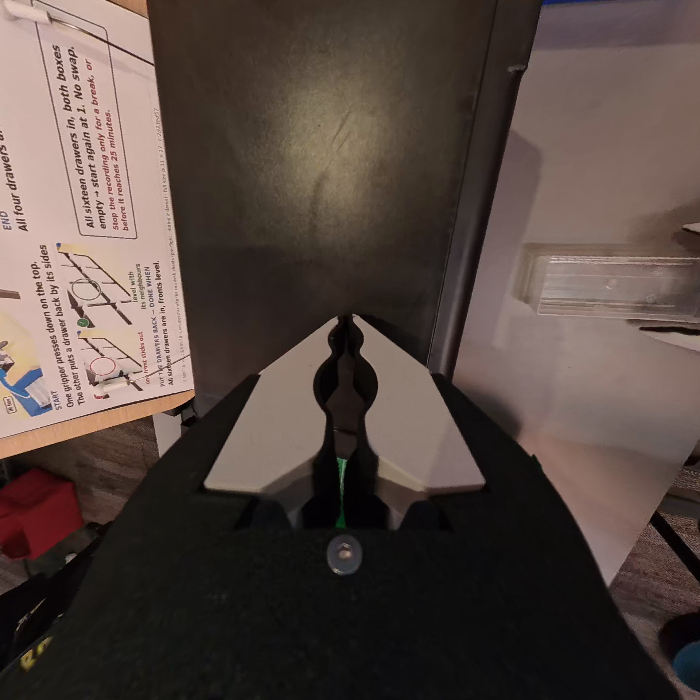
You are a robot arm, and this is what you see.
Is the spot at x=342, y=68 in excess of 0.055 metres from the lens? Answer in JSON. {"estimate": true}
